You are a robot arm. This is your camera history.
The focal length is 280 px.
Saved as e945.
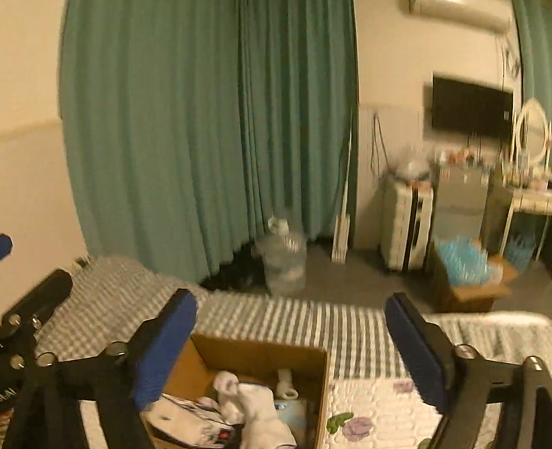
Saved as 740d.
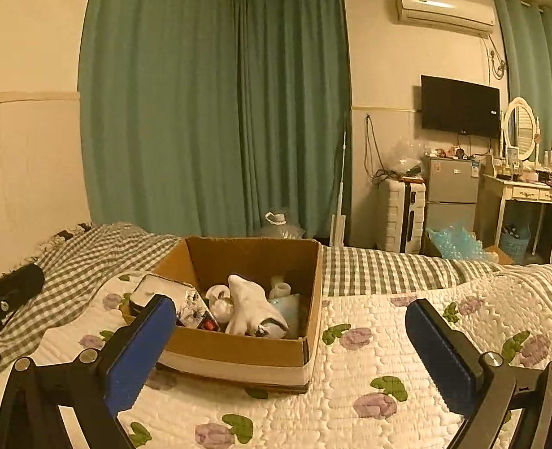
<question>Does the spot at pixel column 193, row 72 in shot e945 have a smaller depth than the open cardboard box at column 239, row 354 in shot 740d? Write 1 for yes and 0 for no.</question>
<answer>0</answer>
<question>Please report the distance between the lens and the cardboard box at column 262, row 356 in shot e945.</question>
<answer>0.372 m.</answer>
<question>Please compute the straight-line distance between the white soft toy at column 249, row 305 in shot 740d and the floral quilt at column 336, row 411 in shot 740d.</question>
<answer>0.160 m.</answer>
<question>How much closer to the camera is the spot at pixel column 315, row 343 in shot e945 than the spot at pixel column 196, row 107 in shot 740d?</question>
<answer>1.071 m.</answer>
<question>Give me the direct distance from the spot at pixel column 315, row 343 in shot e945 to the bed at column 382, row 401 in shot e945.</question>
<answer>0.171 m.</answer>
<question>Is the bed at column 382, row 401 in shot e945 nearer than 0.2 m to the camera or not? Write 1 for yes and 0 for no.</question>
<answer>0</answer>
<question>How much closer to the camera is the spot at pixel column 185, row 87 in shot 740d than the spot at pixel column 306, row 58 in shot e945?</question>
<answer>0.412 m.</answer>
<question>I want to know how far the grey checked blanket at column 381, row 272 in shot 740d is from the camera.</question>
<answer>0.485 m.</answer>
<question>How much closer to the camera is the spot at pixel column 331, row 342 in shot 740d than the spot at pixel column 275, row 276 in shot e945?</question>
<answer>1.361 m.</answer>
